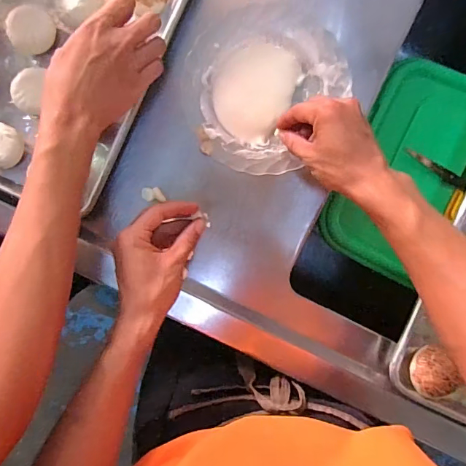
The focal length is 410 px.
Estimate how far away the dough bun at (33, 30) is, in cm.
48.4
